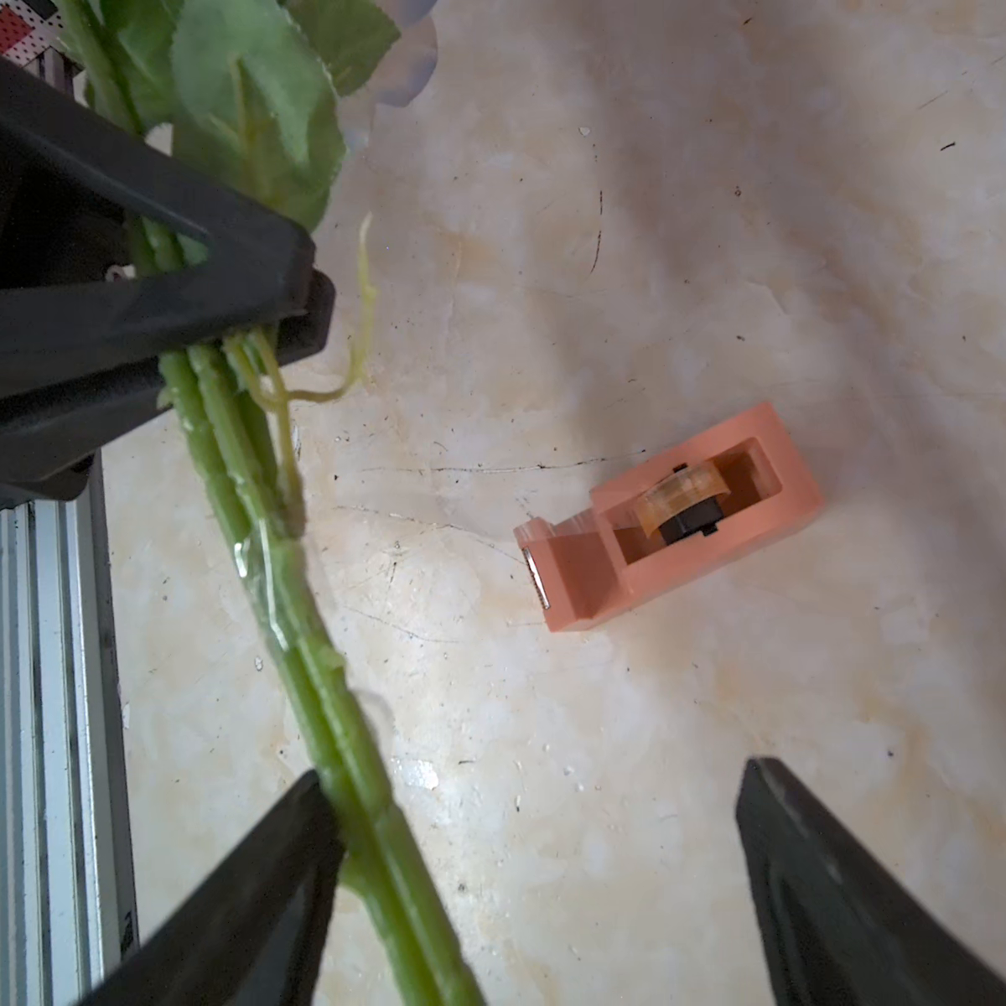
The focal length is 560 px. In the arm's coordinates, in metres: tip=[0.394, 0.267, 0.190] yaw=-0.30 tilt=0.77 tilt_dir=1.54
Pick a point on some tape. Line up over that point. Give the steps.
Tape: at (676, 521)
Spot straight below the gripper: (637, 720)
Error right in the image ~ 0.024 m
Error up in the image ~ 0.073 m
Image right, in the arm's axes = (cos(yaw), sin(yaw)) = (cos(-0.30), sin(-0.30)) = (0.955, -0.296)
Image up, in the arm's axes = (-sin(yaw), cos(yaw)) = (0.296, 0.955)
Move = error right * image right + error up * image up = 0.024 * (0.955, -0.296) + 0.073 * (0.296, 0.955) = (0.045, 0.063) m
Target = tip + move = (0.394, 0.267) + (0.045, 0.063) = (0.439, 0.330) m
Length of the move = sqrt(0.045**2 + 0.063**2) = 0.077 m
Lined up before the move (within 0.02 m)? 0.077 >= 0.02, so no
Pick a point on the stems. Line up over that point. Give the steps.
Stems: at (290, 626)
Spot straight below the gripper: (637, 720)
Error right in the image ~ -0.035 m
Error up in the image ~ 0.028 m
Image right, in the arm's axes = (cos(yaw), sin(yaw)) = (cos(-0.30), sin(-0.30)) = (0.955, -0.296)
Image up, in the arm's axes = (-sin(yaw), cos(yaw)) = (0.296, 0.955)
Move = error right * image right + error up * image up = -0.035 * (0.955, -0.296) + 0.028 * (0.296, 0.955) = (-0.025, 0.037) m
Target = tip + move = (0.394, 0.267) + (-0.025, 0.037) = (0.369, 0.304) m
Length of the move = sqrt((-0.025)**2 + 0.037**2) = 0.045 m
Lined up before the move (within 0.02 m)? 0.045 >= 0.02, so no
